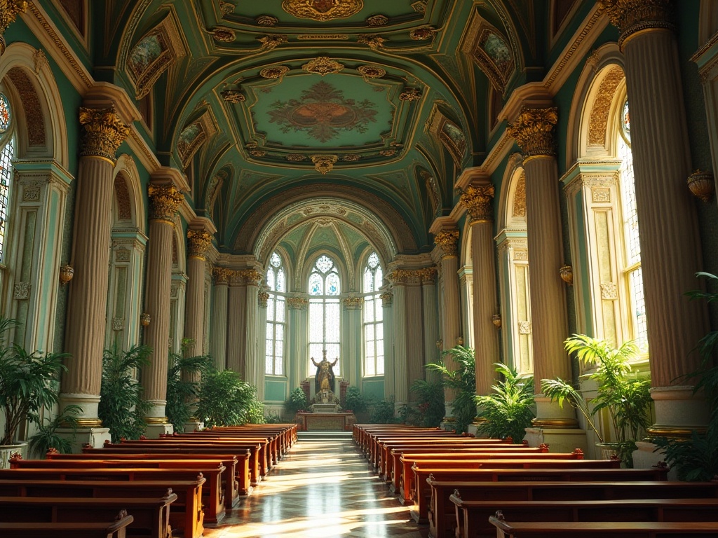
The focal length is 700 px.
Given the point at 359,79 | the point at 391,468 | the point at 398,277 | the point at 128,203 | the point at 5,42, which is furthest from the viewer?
the point at 398,277

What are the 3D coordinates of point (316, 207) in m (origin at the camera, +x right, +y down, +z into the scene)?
(-1.85, -2.70, 30.51)

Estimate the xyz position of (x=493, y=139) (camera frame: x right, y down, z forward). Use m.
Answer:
(3.33, -3.21, 17.63)

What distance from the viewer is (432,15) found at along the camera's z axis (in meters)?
16.7

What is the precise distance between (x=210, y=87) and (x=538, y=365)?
1137 centimetres

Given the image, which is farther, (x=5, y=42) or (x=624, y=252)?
(x=624, y=252)

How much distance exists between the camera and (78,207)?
13266 mm

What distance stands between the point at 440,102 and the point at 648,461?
1402 cm

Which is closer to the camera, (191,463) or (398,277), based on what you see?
(191,463)

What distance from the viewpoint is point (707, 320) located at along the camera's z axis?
28.3ft

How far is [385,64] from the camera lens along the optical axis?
19.1 m

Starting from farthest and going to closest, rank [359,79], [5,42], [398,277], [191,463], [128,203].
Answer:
1. [398,277]
2. [359,79]
3. [128,203]
4. [5,42]
5. [191,463]

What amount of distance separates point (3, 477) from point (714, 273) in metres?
8.29

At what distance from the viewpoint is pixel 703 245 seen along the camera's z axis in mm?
8851

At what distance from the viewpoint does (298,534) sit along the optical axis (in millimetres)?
7456

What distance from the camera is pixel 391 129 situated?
24.7 m

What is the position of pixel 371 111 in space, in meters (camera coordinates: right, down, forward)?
(0.39, -5.20, 23.18)

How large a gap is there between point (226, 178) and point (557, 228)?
53.4ft

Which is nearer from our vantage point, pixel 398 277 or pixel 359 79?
pixel 359 79

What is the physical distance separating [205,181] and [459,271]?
9.14 meters

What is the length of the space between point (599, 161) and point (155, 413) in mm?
11681

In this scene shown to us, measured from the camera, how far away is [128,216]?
670 inches

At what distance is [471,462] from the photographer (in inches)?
341
